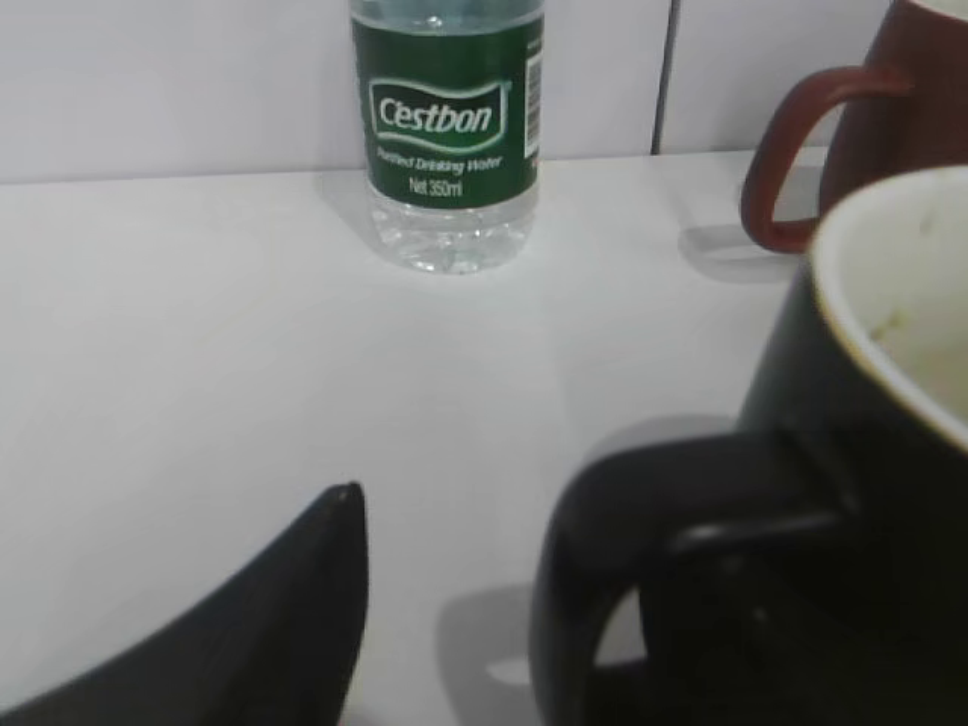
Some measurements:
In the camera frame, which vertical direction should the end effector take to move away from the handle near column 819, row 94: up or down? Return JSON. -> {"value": "down"}
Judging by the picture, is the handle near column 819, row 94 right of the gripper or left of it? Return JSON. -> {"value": "right"}
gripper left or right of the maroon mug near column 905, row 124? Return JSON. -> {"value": "left"}
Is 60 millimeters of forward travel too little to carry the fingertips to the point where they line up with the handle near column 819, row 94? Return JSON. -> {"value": true}
